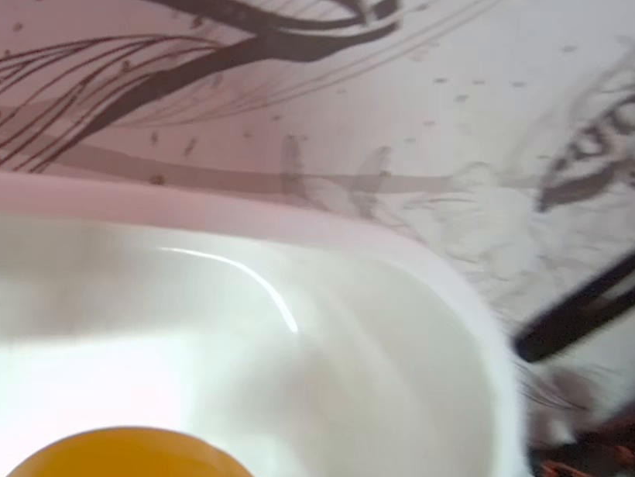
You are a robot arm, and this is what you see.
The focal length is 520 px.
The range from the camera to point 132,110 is 13.4 cm.
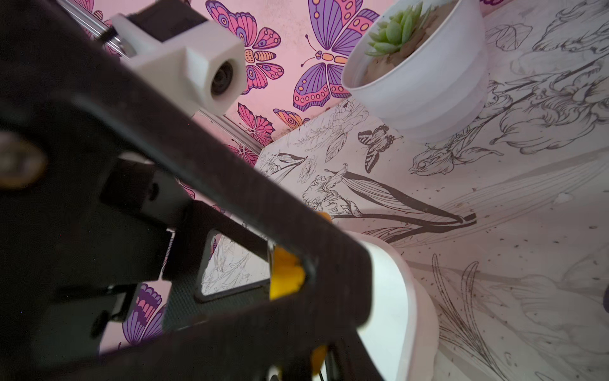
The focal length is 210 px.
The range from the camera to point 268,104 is 65.5 cm.
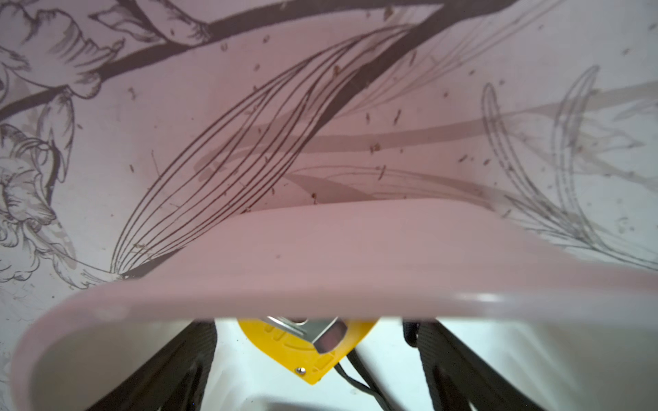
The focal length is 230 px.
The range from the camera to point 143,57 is 8.6 cm.
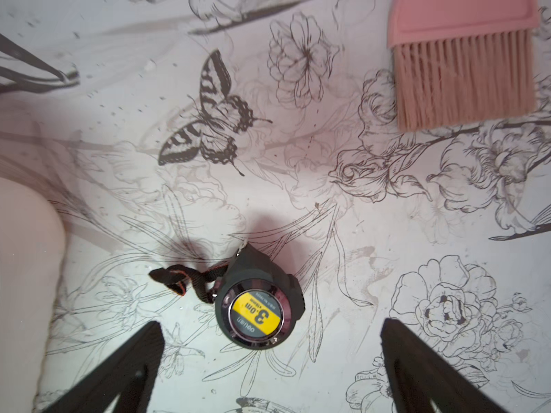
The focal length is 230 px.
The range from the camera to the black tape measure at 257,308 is 16.3 cm.
